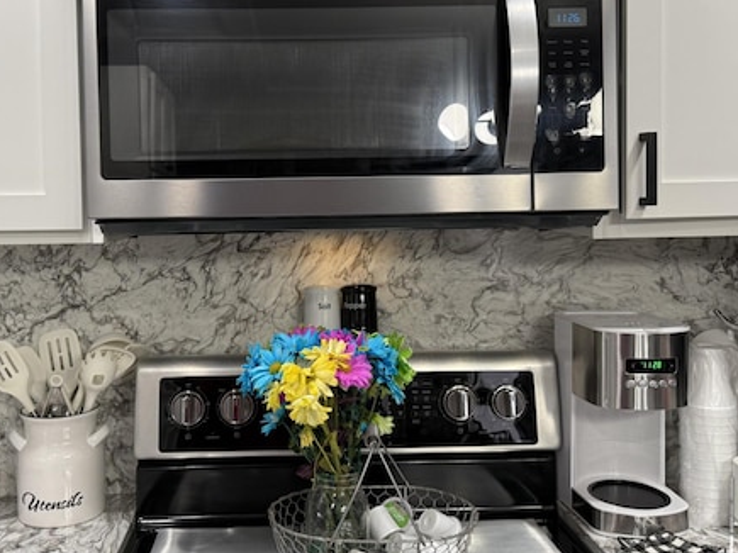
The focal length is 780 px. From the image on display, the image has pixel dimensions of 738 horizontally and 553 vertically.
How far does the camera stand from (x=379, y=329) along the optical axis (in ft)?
5.14

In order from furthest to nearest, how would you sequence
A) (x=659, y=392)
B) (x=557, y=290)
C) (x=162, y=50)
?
(x=557, y=290) → (x=659, y=392) → (x=162, y=50)

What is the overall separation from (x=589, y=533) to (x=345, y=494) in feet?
1.50

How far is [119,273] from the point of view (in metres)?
1.52

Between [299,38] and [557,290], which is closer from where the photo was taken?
[299,38]

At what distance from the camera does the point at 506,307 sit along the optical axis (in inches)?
62.9

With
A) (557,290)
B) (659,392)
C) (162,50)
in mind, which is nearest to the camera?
(162,50)

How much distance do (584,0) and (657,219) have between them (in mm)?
370

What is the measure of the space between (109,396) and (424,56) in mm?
892

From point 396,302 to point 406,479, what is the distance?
34cm

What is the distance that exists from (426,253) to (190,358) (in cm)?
51

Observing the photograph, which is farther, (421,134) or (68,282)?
(68,282)

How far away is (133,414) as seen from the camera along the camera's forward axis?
1.54m

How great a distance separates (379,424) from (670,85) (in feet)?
2.29

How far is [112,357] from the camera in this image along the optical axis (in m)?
1.43

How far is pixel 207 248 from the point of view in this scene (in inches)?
60.4

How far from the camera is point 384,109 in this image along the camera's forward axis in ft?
3.86

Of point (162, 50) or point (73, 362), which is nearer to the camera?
point (162, 50)

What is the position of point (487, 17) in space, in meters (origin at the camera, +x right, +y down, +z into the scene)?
(0.18, -0.39, 1.18)

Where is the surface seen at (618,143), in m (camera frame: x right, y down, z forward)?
(0.39, -0.21, 1.26)

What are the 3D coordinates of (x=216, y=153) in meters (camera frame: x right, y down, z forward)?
(-0.23, -0.19, 1.16)

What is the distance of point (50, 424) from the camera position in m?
1.34

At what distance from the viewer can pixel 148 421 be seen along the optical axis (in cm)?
140
